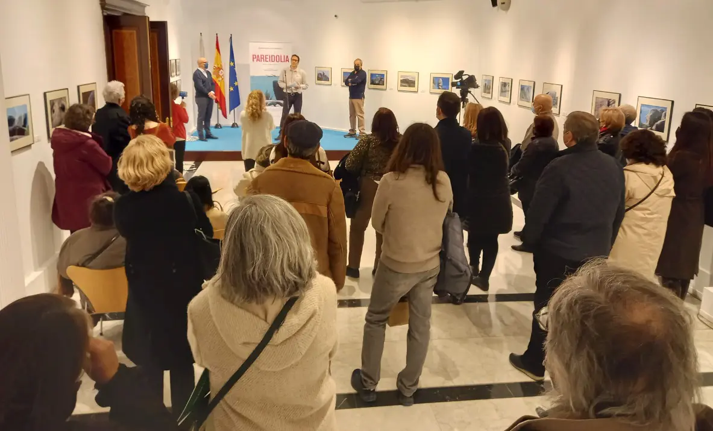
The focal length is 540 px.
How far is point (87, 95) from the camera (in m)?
6.297
